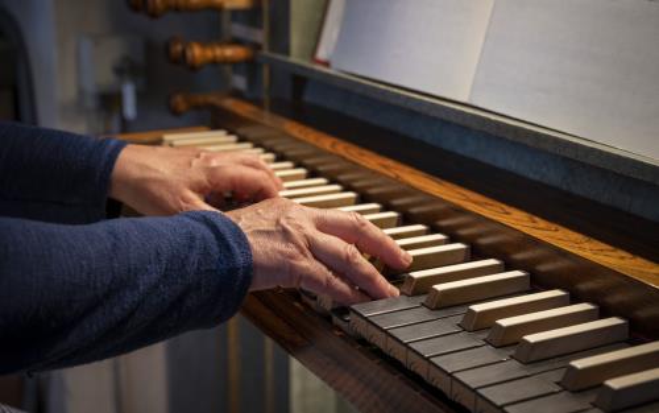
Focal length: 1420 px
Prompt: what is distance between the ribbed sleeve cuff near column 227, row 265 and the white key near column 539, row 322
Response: The distance is about 9.0in.

